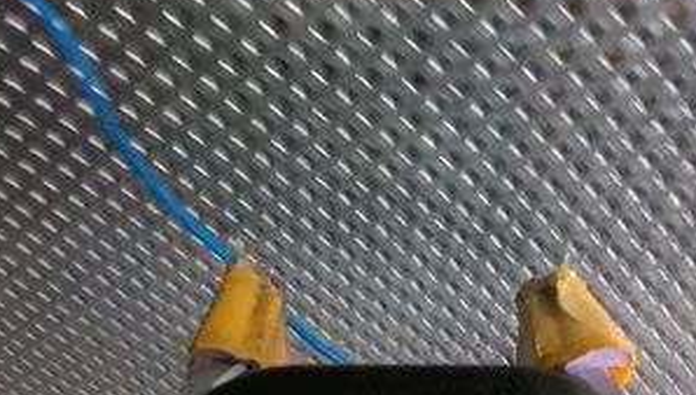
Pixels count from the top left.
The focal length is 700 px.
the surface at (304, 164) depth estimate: 0.35 m
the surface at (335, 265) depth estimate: 0.39 m
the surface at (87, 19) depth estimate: 0.31 m
